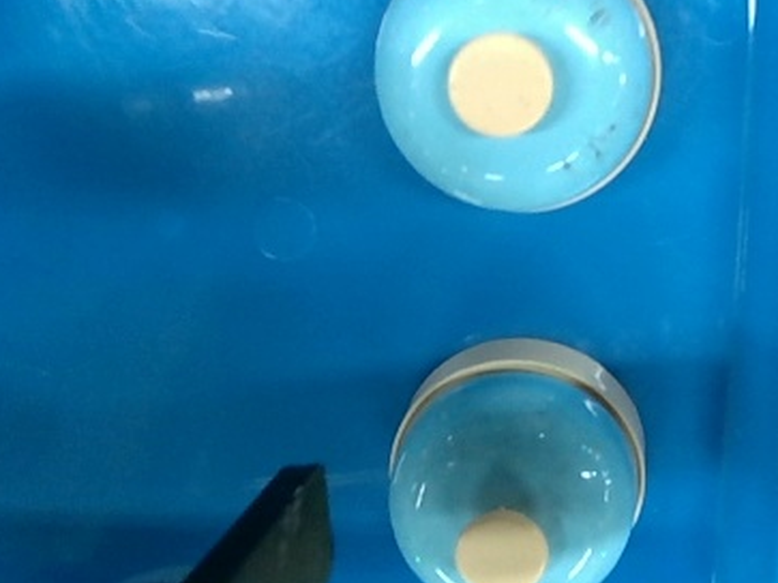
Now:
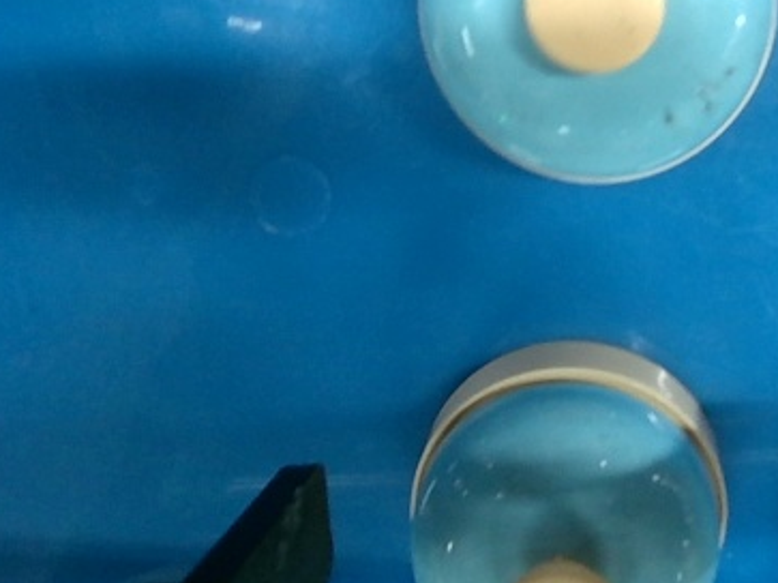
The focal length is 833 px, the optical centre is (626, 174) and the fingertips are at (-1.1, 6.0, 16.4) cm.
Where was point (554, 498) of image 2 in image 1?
[497, 462]
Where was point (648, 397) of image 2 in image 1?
[574, 380]
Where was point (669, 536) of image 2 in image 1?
[591, 490]
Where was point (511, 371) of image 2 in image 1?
[465, 364]
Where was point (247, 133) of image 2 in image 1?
[246, 177]
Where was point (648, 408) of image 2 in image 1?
[573, 389]
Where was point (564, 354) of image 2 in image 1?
[507, 349]
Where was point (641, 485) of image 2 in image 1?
[567, 450]
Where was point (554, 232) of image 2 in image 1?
[500, 246]
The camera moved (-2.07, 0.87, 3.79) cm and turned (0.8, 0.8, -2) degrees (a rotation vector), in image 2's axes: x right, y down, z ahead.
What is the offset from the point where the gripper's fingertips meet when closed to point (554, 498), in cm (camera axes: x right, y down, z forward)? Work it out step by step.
Match in image 1: (497, 462)
Lens distortion: small
Without the rotation = (497, 462) rotated by (-0.8, -0.8, 2) degrees = (474, 471)
Disparity in x = 474 − 554 = -80 px
Pixels from centre = 474 − 626 = -152 px
Depth = (focal length × move right − pixels from centre × move ahead) / disparity = (833 × (-2.07) − (-152) × 3.79) / (-80) = (-1724.31 − (-576.08)) / (-80) = -1148.23 / (-80) = 14.4 cm
Right of the camera = (x − centre x) × depth / focal length = (554 − 626) × 14.4 / 833 = -1.2 cm
Down from the camera = (y − centre y) × depth / focal length = (498 − 174) × 14.4 / 833 = 5.6 cm
From the fingertips = (right, down, depth) − fingertips = (-1.2, 5.6, 14.4) − (-1.1, 6.0, 16.4) = (-0.1, -0.4, -2.0) cm
Would closing now pinch that exact spot? yes
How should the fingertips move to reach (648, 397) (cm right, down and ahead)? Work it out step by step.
Match in image 1: (574, 380)
Lens distortion: small
Without the rotation = (574, 380) rotated by (-0.8, -0.8, 2) degrees = (555, 390)
Disparity in x = 555 − 648 = -93 px
Pixels from centre = 555 − 626 = -71 px
Depth = (focal length × move right − pixels from centre × move ahead) / disparity = (833 × (-2.07) − (-71) × 3.79) / (-93) = (-1724.31 − (-269.09)) / (-93) = -1455.22 / (-93) = 15.6 cm
Right of the camera = (x − centre x) × depth / focal length = (648 − 626) × 15.6 / 833 = 0.4 cm
Down from the camera = (y − centre y) × depth / focal length = (397 − 174) × 15.6 / 833 = 4.2 cm
From the fingertips = (right, down, depth) − fingertips = (0.4, 4.2, 15.6) − (-1.1, 6.0, 16.4) = (1.5, -1.8, -0.8) cm
Would closing now pinch that exact spot? no
